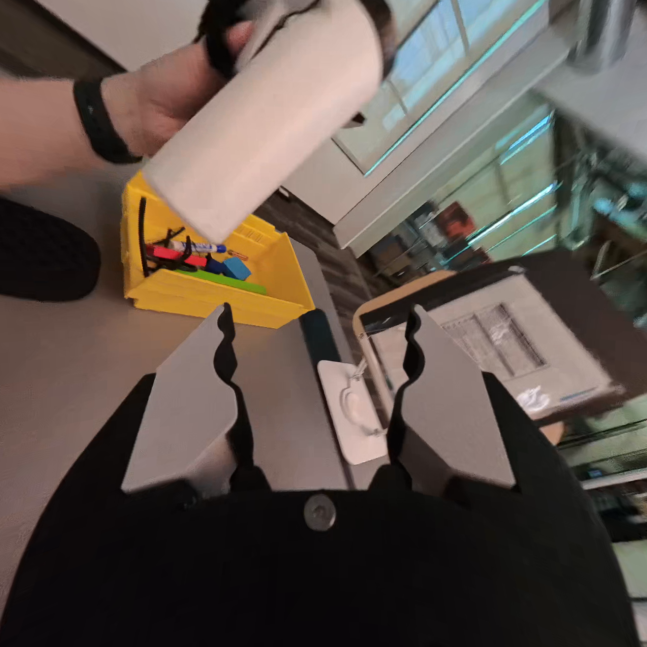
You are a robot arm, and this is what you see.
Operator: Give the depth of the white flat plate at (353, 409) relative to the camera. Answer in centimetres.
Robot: 60.7 cm
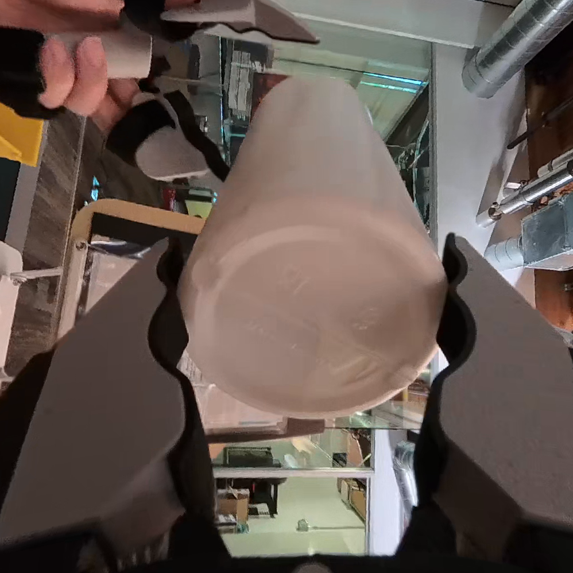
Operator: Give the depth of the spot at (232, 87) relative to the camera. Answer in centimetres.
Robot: 362.2 cm
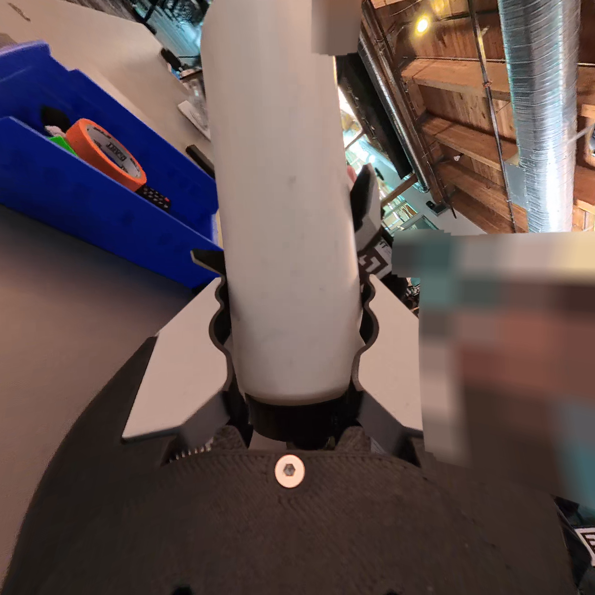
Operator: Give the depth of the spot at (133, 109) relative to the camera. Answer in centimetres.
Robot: 67.8 cm
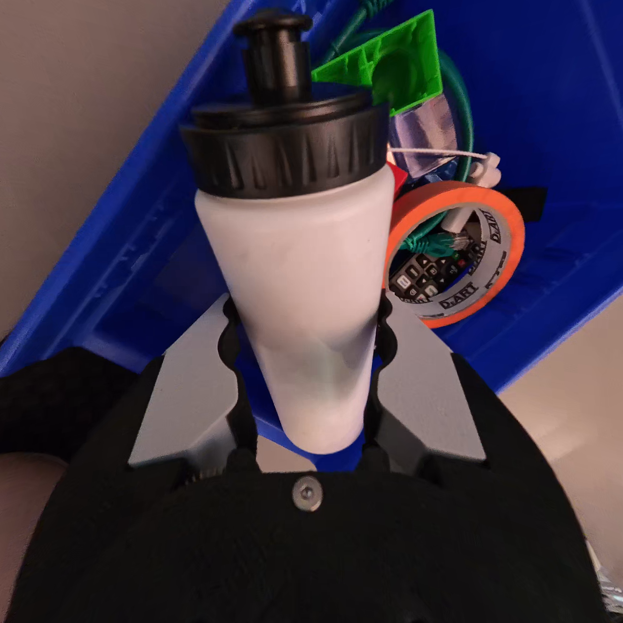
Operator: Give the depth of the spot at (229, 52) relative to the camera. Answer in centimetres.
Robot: 8.2 cm
